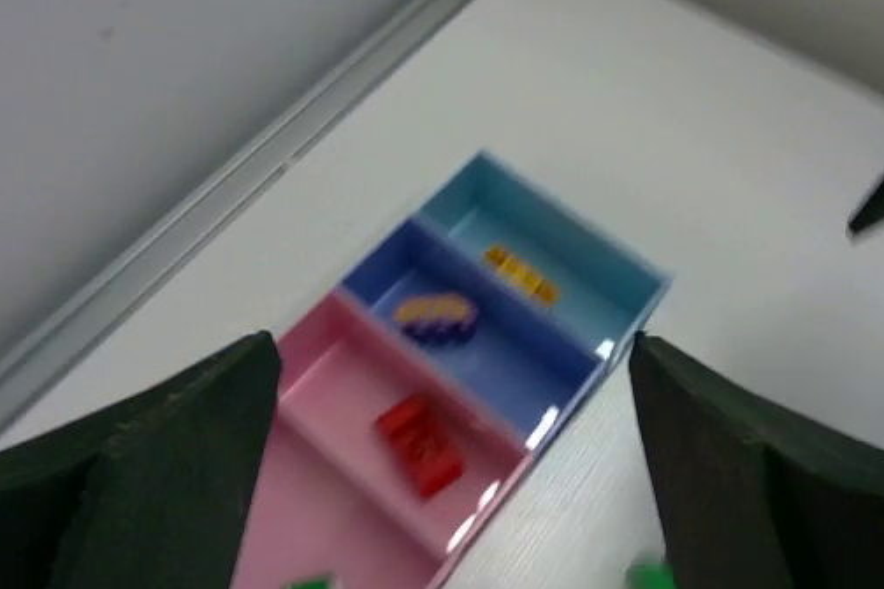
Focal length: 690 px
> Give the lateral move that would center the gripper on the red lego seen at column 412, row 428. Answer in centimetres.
left: 3.8 centimetres
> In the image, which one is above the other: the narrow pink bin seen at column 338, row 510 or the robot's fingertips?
the robot's fingertips
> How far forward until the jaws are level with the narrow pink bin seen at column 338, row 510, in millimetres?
82 millimetres
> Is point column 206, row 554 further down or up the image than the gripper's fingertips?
down
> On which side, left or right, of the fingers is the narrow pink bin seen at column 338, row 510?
left
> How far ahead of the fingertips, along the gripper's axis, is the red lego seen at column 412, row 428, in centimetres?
12.8 centimetres
